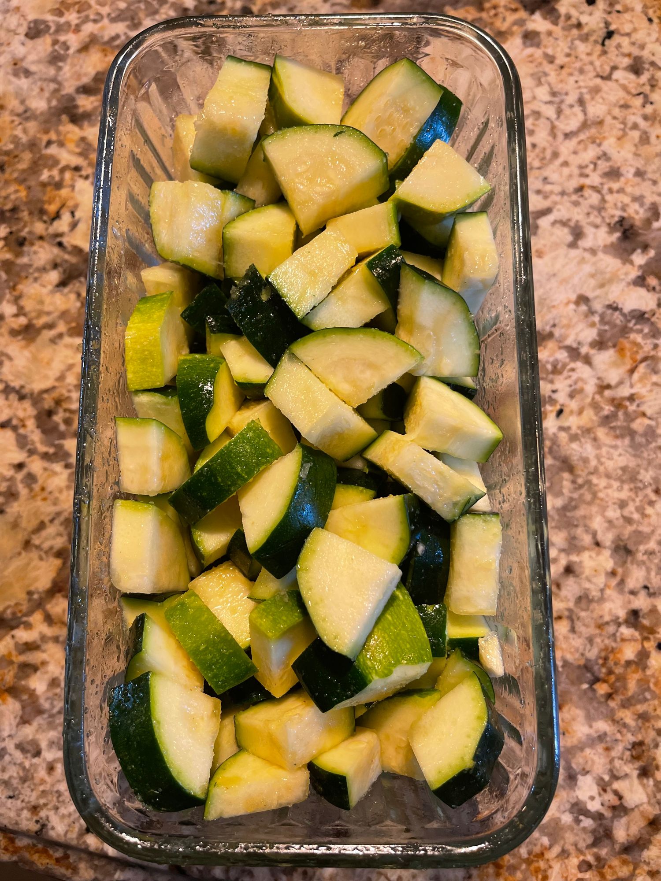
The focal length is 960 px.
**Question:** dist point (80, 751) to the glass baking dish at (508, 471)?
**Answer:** About 132 millimetres.

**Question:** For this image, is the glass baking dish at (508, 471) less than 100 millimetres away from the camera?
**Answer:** No.

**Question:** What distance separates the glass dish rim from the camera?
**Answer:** About 246 millimetres.

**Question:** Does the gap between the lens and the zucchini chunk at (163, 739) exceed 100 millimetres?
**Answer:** Yes.

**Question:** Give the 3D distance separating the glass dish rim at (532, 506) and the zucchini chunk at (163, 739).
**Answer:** About 107 millimetres.

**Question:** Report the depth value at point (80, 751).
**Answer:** About 241 millimetres.

